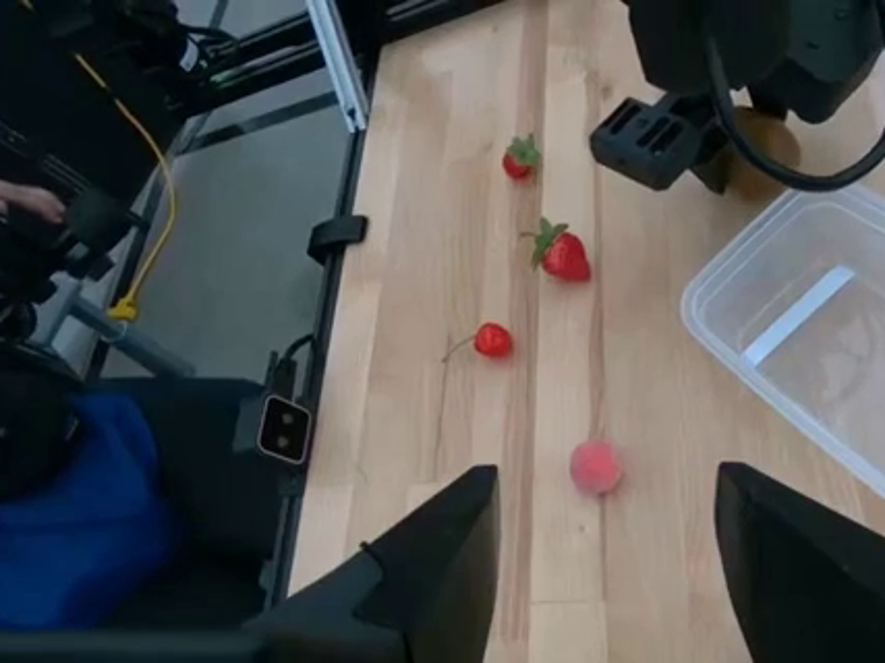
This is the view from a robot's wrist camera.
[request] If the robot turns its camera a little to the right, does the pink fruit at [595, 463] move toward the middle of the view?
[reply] yes
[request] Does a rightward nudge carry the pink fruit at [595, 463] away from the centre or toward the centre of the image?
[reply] away from the centre
